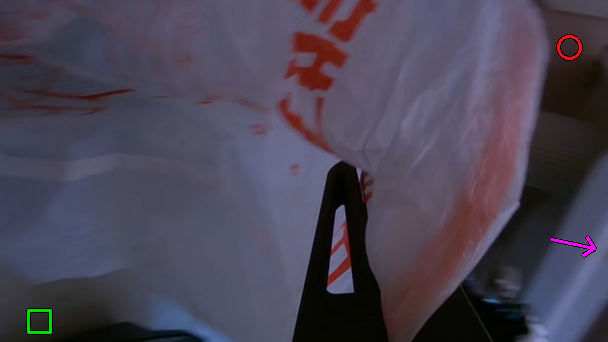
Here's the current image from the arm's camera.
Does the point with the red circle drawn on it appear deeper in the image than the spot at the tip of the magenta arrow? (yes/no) Yes.
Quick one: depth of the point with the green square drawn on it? 0.598 meters.
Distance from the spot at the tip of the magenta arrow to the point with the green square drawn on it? 0.832 meters.
